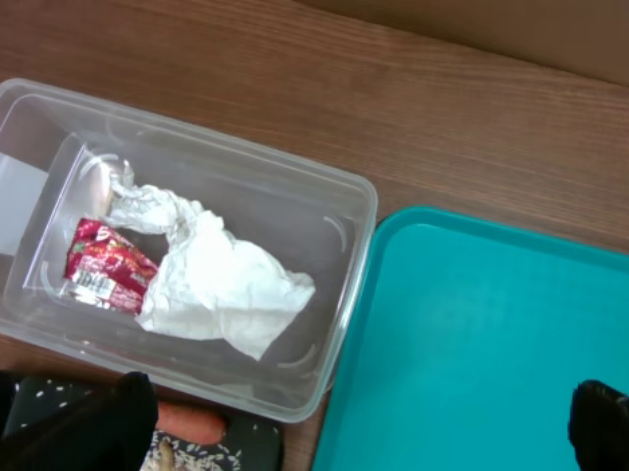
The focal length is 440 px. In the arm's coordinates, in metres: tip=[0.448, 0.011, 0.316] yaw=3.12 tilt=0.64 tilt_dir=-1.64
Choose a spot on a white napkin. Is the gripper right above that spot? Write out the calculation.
White napkin: pixel (224, 294)
Going straight down, the gripper lands at: (351, 340)
Offset right in the image ≈ -0.110 m
Offset up in the image ≈ 0.039 m
Image right, in the arm's axes = (cos(yaw), sin(yaw)) = (cos(3.12), sin(3.12)) = (-1.000, 0.022)
Image up, in the arm's axes = (-sin(yaw), cos(yaw)) = (-0.022, -1.000)
Move = offset right × image right + offset up × image up = -0.110 × (-1.000, 0.022) + 0.039 × (-0.022, -1.000) = (0.109, -0.041) m
New position = tip + move = (0.448, 0.011) + (0.109, -0.041) = (0.557, -0.030) m
Length of the move = √(0.109² + (-0.041)²) = 0.116 m
Lined up (within 0.02 m)? 0.116 ≥ 0.02, so no
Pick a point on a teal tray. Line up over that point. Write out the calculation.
Teal tray: pixel (507, 313)
Going straight down, the gripper lands at: (351, 340)
Offset right in the image ≈ 0.147 m
Offset up in the image ≈ 0.026 m
Image right, in the arm's axes = (cos(yaw), sin(yaw)) = (cos(3.12), sin(3.12)) = (-1.000, 0.022)
Image up, in the arm's axes = (-sin(yaw), cos(yaw)) = (-0.022, -1.000)
Move = offset right × image right + offset up × image up = 0.147 × (-1.000, 0.022) + 0.026 × (-0.022, -1.000) = (-0.148, -0.023) m
New position = tip + move = (0.448, 0.011) + (-0.148, -0.023) = (0.300, -0.012) m
Length of the move = √((-0.148)² + (-0.023)²) = 0.150 m
Lined up before moving (within 0.02 m)? 0.150 ≥ 0.02, so no
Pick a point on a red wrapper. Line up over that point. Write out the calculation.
Red wrapper: pixel (111, 270)
Going straight down, the gripper lands at: (351, 340)
Offset right in the image ≈ -0.213 m
Offset up in the image ≈ 0.059 m
Image right, in the arm's axes = (cos(yaw), sin(yaw)) = (cos(3.12), sin(3.12)) = (-1.000, 0.022)
Image up, in the arm's axes = (-sin(yaw), cos(yaw)) = (-0.022, -1.000)
Move = offset right × image right + offset up × image up = -0.213 × (-1.000, 0.022) + 0.059 × (-0.022, -1.000) = (0.212, -0.064) m
New position = tip + move = (0.448, 0.011) + (0.212, -0.064) = (0.660, -0.053) m
Length of the move = √(0.212² + (-0.064)²) = 0.221 m
Lined up before moving (within 0.02 m)? 0.221 ≥ 0.02, so no
